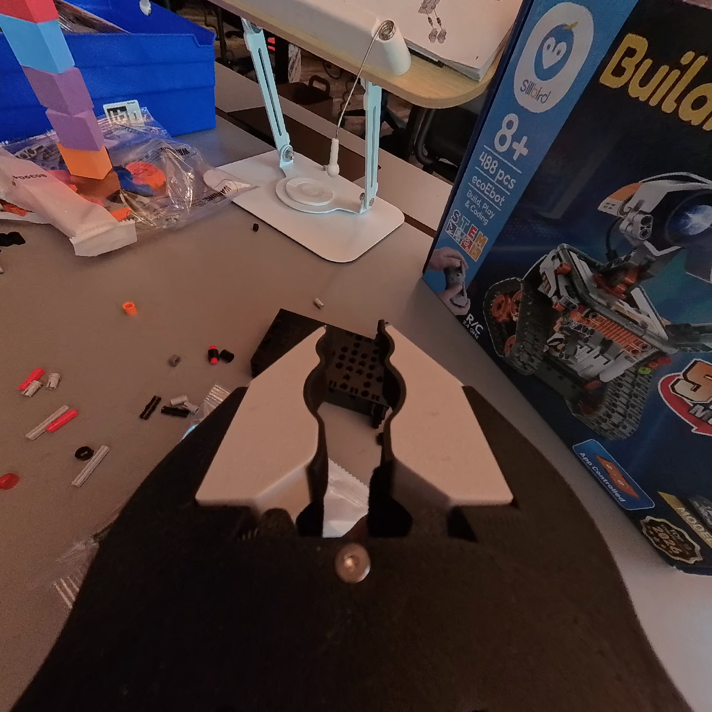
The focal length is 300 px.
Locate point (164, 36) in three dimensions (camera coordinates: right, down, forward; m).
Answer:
(-0.214, -0.356, 0.333)

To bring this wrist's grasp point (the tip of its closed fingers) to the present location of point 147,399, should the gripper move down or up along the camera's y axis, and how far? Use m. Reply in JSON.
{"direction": "down", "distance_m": 0.045}

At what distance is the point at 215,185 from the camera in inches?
12.88

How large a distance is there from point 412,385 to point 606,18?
0.699 feet

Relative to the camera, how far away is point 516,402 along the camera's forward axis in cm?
26.9

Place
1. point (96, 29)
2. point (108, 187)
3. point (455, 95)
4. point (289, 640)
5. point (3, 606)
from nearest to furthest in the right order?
point (289, 640), point (3, 606), point (455, 95), point (108, 187), point (96, 29)

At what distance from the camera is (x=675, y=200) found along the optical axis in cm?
14.8

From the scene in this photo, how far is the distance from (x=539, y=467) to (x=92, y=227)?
332 mm

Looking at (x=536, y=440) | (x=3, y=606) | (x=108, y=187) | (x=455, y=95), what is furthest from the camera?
(x=108, y=187)

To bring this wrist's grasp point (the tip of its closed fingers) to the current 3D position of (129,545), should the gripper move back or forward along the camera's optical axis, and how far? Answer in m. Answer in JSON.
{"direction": "back", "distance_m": 0.098}

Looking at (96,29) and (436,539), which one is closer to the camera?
(436,539)

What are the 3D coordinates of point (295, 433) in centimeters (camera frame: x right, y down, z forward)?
(-1.6, 2.0, 7.8)

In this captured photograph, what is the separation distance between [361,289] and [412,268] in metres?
0.08

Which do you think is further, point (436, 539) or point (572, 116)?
point (572, 116)

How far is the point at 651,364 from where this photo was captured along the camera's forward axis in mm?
178

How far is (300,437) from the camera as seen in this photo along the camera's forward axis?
0.251 ft

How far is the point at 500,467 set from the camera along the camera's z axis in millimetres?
70

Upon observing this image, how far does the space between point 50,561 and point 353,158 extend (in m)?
0.57

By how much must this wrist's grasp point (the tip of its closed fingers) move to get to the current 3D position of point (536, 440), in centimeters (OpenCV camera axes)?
(15.1, 8.6, 9.8)

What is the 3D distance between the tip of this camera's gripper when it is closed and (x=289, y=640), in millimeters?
124

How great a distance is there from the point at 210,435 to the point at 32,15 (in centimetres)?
32.8

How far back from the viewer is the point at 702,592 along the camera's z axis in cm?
20.6

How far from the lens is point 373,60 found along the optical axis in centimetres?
21.9

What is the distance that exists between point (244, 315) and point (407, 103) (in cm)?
385.8

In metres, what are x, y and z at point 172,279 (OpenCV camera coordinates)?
(-0.165, -0.069, 0.270)

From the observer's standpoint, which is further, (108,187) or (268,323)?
(108,187)

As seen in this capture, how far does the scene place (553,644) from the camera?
4.1 cm
